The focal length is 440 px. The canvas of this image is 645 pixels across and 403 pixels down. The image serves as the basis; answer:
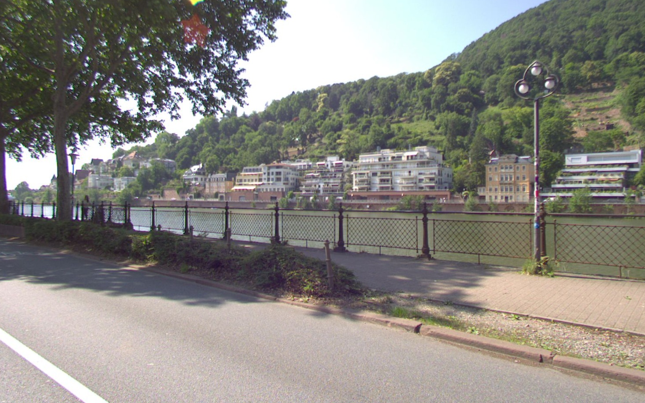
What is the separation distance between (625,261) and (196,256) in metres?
8.02

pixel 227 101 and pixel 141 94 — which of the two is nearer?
pixel 227 101

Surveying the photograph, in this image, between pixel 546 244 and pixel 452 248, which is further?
pixel 452 248

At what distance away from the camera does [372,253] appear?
11584 mm

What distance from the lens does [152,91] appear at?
82.9ft

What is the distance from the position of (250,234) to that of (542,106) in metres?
9.26

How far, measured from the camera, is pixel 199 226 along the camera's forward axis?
16.2 metres

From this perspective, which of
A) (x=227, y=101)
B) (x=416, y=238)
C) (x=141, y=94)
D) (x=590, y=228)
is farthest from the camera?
(x=141, y=94)

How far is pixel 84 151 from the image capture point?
4028 cm

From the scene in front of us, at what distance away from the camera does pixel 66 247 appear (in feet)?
43.8

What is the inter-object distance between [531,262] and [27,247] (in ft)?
49.1

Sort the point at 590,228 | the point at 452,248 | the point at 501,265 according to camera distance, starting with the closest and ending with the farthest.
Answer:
the point at 590,228, the point at 501,265, the point at 452,248

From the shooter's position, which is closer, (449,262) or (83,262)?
(449,262)

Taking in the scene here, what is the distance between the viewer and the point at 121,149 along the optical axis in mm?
33029

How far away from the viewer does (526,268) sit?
871 cm

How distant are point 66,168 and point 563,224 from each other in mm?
19641

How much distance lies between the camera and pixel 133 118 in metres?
28.8

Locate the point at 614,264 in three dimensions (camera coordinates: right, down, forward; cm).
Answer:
(518, 108, 798)

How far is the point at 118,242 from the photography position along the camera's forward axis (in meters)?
11.4

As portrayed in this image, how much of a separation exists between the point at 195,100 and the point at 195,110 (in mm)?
621

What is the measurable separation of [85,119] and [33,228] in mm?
16248

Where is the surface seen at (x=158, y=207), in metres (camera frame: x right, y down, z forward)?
(-6.78, 0.26, 17.93)

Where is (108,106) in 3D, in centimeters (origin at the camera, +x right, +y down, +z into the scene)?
(-1398, -601, 2799)
